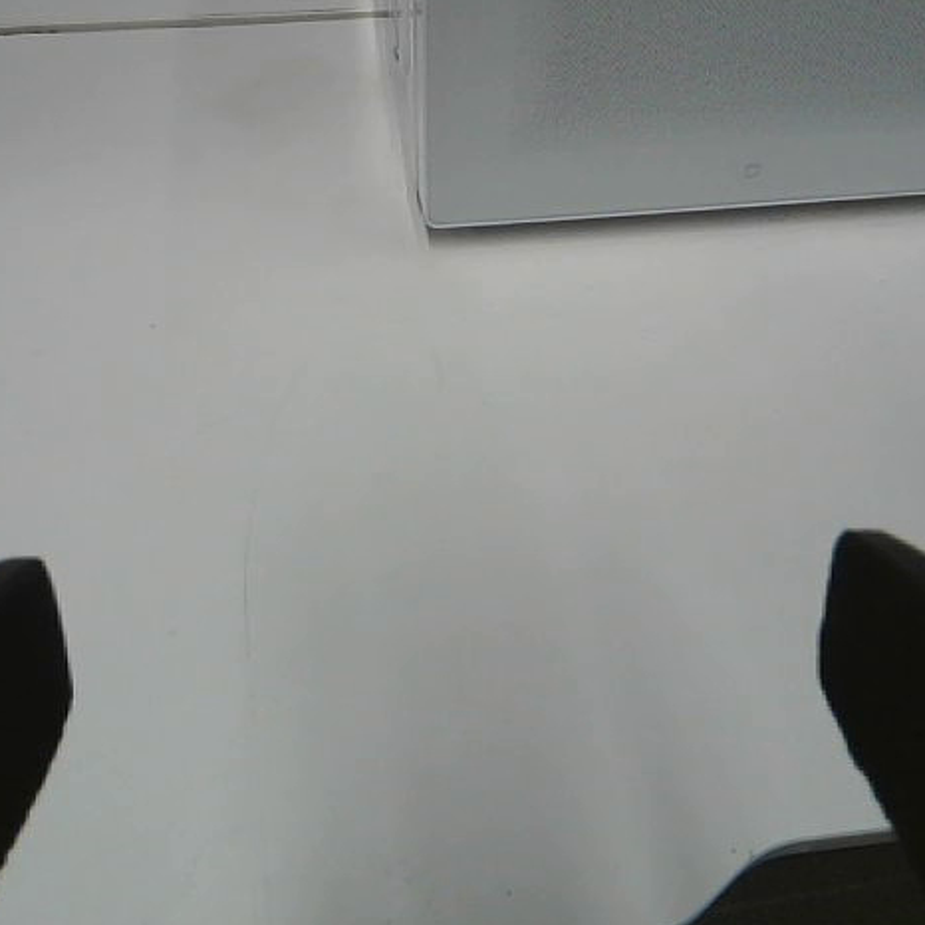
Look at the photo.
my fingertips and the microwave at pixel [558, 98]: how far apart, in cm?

39.2cm

